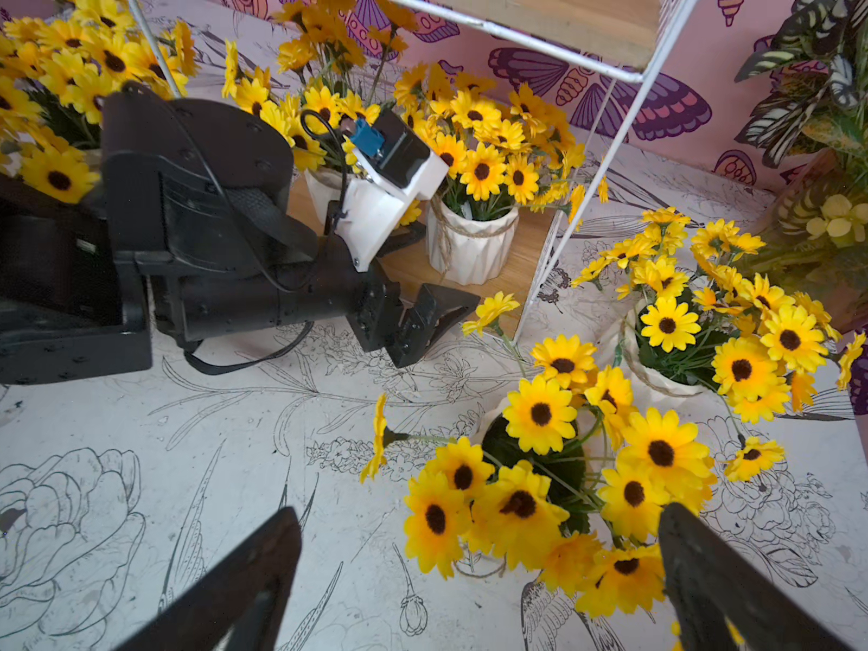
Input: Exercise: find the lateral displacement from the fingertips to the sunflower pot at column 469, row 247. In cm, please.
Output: left 1.3
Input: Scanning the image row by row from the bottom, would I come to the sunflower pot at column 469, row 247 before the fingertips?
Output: no
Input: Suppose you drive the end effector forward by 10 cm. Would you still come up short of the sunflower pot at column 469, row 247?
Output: yes
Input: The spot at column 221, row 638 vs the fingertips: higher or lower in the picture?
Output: lower
